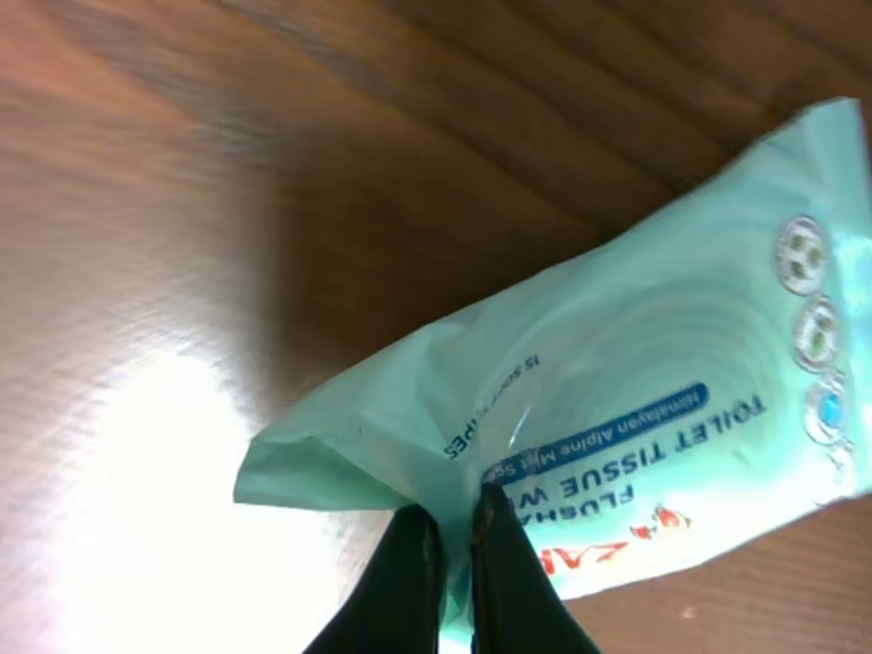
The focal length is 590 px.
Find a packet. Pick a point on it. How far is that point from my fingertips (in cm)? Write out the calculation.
Where the fingertips would meet: at (447, 541), depth ~ 9.5 cm
Packet: at (662, 389), depth ~ 10.5 cm
Ahead = object depth - fingertip depth = 10.5 - 9.5 = 1.0 cm
Right of the fingertips ~ 3.8 cm
Down from the fingertips ~ -2.3 cm
Total distance = sqrt(ahead**2 + right**2 + down**2) = sqrt(1.0**2 + 3.8**2 + (-2.3)**2) = 4.6 cm
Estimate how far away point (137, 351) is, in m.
0.112
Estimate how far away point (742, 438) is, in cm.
10.9
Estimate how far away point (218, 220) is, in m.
0.110
